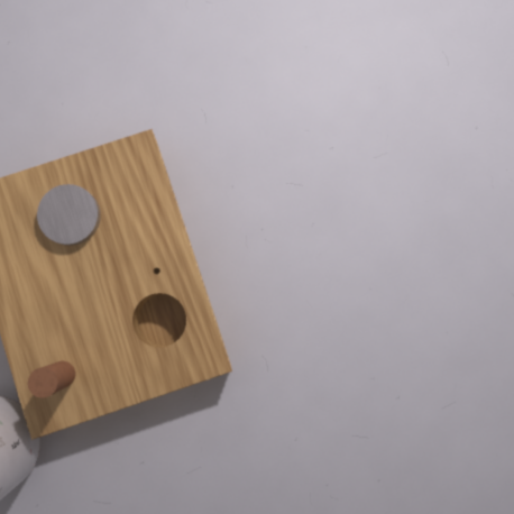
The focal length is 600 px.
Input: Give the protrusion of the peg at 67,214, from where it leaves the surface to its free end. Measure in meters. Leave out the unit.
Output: 0.01
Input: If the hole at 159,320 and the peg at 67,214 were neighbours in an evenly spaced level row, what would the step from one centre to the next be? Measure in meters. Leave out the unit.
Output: 0.09
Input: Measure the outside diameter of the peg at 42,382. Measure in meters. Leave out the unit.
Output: 0.02
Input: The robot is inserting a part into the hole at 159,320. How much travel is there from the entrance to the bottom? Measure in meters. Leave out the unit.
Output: 0.03
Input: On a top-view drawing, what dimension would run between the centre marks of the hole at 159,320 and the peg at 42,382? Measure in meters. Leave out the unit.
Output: 0.07
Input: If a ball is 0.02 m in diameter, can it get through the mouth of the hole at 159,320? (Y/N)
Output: Y
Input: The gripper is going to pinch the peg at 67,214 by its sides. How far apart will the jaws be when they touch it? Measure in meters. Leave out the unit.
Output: 0.04
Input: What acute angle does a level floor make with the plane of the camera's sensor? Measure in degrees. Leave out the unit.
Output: 6
